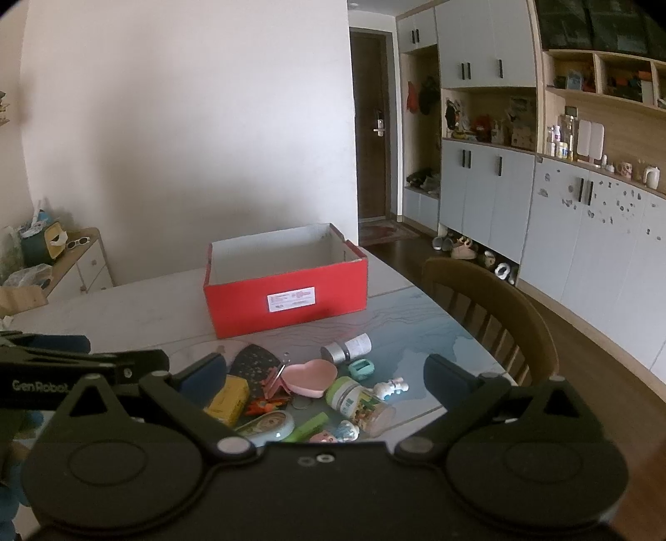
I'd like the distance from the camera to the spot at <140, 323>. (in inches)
21.7 inches
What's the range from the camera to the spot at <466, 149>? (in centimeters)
204.8 centimeters
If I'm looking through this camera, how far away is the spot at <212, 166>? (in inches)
46.9 inches
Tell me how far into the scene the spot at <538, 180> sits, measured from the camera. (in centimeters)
150.8 centimeters
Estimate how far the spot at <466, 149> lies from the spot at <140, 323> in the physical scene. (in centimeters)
236.7 centimeters
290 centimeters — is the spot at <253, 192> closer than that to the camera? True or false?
true
